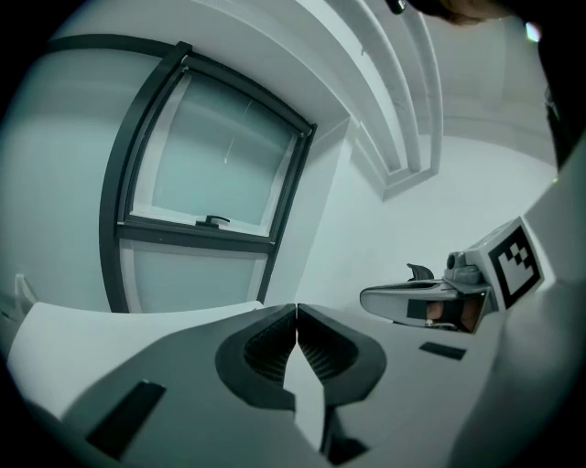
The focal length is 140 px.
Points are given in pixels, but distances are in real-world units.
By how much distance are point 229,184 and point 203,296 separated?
2.278 feet

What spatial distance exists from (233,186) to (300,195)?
387 mm

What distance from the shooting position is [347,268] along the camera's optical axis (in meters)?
1.149

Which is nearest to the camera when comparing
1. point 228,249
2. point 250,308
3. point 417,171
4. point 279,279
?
point 250,308

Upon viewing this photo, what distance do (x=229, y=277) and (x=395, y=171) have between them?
1.844 m

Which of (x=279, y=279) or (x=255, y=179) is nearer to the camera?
(x=255, y=179)

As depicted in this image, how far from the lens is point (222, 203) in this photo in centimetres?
67.3

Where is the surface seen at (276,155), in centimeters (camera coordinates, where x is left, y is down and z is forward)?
(10.5, -48.3, 77.5)

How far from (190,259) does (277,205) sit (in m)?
0.595

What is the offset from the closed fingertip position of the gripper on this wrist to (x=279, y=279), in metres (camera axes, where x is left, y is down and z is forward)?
(0.098, 0.228, 0.728)

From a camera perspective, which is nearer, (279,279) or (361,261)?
(279,279)

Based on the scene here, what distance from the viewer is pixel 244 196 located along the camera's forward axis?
0.738m

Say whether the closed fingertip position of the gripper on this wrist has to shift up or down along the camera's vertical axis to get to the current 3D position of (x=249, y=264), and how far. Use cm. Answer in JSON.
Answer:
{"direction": "down", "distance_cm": 14.8}

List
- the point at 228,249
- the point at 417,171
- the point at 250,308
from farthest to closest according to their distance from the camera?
the point at 417,171
the point at 228,249
the point at 250,308

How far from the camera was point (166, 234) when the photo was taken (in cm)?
48.8

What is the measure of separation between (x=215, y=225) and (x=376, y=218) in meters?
1.440

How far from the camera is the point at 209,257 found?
69.8cm

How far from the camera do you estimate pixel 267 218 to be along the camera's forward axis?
2.821ft

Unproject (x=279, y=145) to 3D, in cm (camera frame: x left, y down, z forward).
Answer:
(8.9, -54.7, 76.1)

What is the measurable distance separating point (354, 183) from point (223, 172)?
32.26 inches

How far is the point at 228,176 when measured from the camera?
0.649m

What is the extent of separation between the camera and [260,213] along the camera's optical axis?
83.2 centimetres

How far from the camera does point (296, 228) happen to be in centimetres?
79.5

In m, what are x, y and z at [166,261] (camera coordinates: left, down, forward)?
(0.654, 0.141, 0.550)

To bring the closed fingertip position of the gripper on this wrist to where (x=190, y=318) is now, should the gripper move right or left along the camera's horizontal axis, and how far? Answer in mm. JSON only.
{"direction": "left", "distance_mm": 317}

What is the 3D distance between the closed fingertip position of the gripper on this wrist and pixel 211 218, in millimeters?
699

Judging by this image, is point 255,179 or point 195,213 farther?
point 255,179
